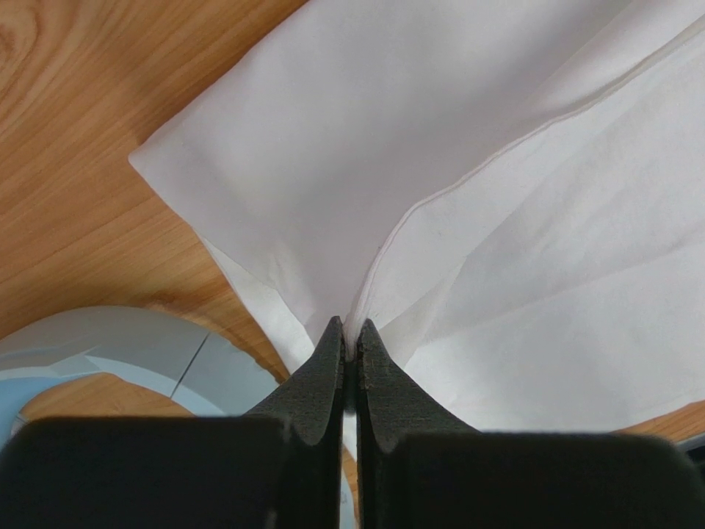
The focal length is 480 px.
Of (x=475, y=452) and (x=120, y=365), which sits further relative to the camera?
(x=120, y=365)

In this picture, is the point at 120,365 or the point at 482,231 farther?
the point at 482,231

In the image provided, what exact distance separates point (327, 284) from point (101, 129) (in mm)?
107

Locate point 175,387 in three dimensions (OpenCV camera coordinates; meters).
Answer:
(-0.069, 0.048, 0.185)

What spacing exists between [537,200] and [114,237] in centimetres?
18.3

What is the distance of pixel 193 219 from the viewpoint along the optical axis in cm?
19.5

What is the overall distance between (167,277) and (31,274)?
59mm

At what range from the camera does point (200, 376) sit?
0.192 meters

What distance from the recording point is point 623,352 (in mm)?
257

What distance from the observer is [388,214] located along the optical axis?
19.6cm

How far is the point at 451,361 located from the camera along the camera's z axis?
0.248 metres

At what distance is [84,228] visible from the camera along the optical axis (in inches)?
7.95

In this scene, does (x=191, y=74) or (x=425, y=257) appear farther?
(x=425, y=257)

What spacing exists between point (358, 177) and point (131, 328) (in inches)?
4.45

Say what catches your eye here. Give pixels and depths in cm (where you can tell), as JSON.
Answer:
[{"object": "grey-blue ring", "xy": [88, 364]}, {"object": "white cloth", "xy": [452, 166], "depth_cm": 19.0}]

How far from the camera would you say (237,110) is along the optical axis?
177 mm

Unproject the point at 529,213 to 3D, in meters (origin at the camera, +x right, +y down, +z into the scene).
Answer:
(0.077, -0.022, 0.208)

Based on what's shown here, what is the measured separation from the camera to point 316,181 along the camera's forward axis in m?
0.193
